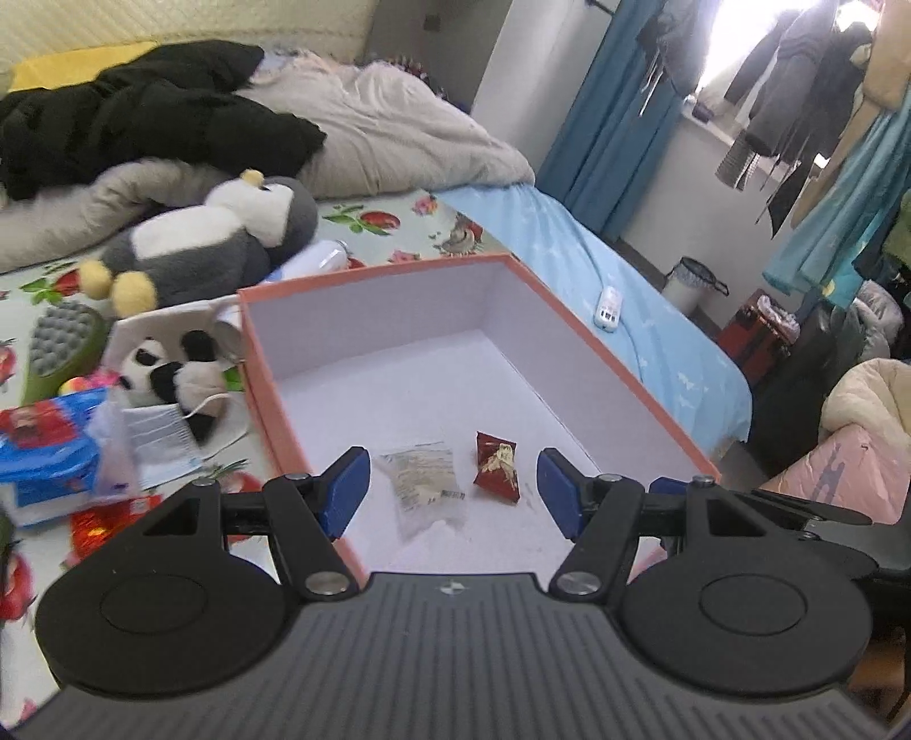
Query: If the camera panned left, would the remote's distance from the centre of the view grow?
Result: yes
Query: If this image were rotated a full 360 degrees, on which side of the remote would the white bottle @ (319,257) be, left or right?
Result: left
Query: If the white bottle @ (319,257) and the red snack packet @ (497,468) swapped places, which one would move rightward in the picture, the white bottle @ (319,257) or the red snack packet @ (497,468)?
Result: the white bottle
Query: In this photo, which edge of the small panda plush @ (171,370) faces toward the red snack packet @ (497,468): right or left?
Result: right
